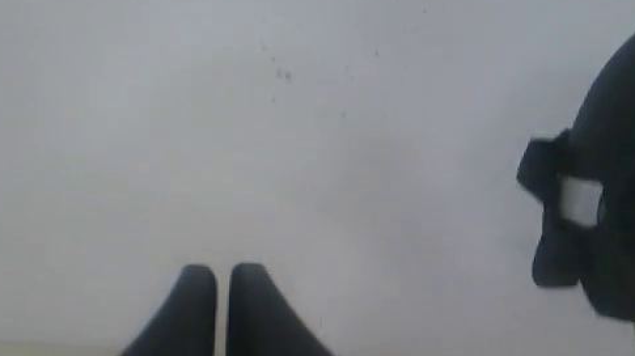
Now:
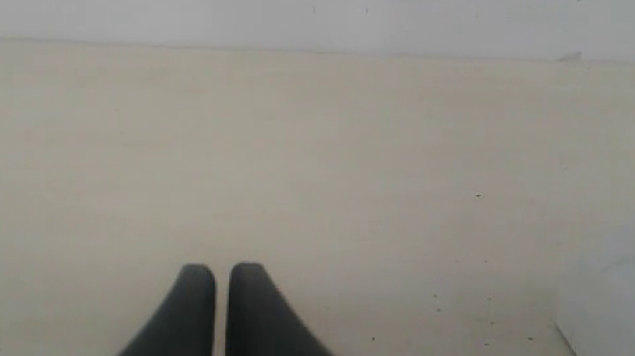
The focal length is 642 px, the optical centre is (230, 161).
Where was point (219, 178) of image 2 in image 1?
out of view
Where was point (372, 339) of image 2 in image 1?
out of view
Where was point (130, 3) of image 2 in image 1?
[106, 320]
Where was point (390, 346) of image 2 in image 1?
out of view
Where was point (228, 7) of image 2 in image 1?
hidden
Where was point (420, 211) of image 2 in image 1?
out of view
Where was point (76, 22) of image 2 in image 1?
[53, 338]
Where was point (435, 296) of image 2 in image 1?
out of view
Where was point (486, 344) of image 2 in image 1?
out of view
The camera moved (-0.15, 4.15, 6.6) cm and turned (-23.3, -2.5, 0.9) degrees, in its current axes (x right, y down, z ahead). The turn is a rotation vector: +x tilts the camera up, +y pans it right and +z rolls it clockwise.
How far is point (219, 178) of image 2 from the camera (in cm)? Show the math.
Same point in image 1: out of view, so can't triangulate
Depth by eye ≈ 47.5 cm
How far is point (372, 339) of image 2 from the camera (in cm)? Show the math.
Same point in image 1: out of view, so can't triangulate
Depth by eye ≈ 35.5 cm
